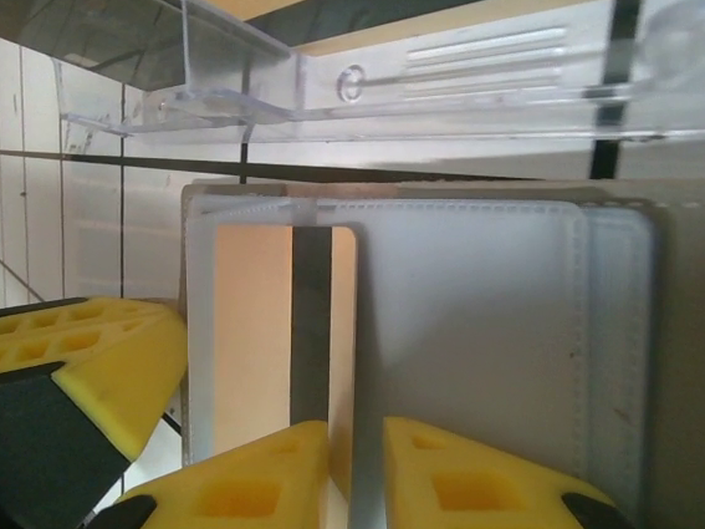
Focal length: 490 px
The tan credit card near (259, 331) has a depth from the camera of 11.4 cm.
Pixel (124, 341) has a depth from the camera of 13.5 cm.
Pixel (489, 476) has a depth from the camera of 7.0 cm.
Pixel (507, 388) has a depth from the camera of 7.5 cm.
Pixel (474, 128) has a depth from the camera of 8.8 cm.
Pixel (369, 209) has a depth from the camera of 9.2 cm.
